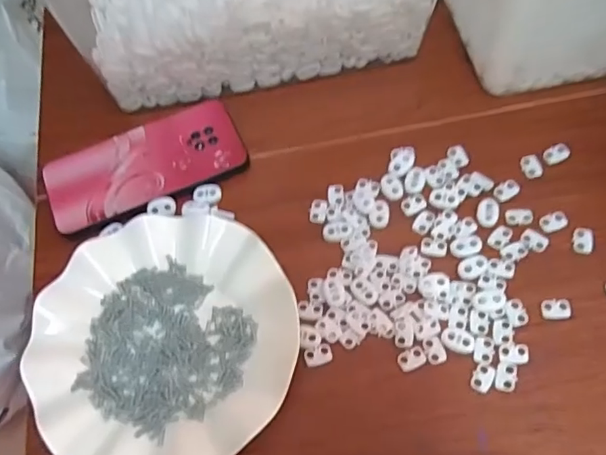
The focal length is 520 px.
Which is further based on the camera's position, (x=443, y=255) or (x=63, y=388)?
(x=443, y=255)

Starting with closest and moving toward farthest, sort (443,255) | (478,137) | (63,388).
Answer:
(63,388), (443,255), (478,137)

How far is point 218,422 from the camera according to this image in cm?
32.6

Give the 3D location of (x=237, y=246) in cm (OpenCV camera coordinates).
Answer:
(-4.8, 1.5, 37.9)

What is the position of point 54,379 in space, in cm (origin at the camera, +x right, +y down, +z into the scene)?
(-16.9, 10.3, 33.9)

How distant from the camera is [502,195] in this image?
0.411 meters

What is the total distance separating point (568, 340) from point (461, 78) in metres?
0.236

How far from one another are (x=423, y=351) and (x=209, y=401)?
0.150 m

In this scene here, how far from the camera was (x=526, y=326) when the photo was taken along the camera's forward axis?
361 mm

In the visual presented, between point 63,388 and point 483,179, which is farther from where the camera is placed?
point 483,179

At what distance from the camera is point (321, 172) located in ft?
1.413

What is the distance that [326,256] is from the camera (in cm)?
39.3

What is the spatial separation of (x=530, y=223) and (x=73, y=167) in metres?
0.366

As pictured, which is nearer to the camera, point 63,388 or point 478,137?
point 63,388

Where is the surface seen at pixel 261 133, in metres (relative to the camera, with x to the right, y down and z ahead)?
(-0.035, -0.079, 0.448)

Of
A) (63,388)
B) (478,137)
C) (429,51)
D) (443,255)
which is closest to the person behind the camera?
(63,388)

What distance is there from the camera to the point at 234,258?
1.244 feet

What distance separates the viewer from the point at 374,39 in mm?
455

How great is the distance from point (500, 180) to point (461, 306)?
11.4 centimetres

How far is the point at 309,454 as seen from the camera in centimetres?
32.4

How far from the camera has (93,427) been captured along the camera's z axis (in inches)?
12.77

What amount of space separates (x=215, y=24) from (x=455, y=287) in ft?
0.885

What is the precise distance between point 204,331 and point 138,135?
18.7cm
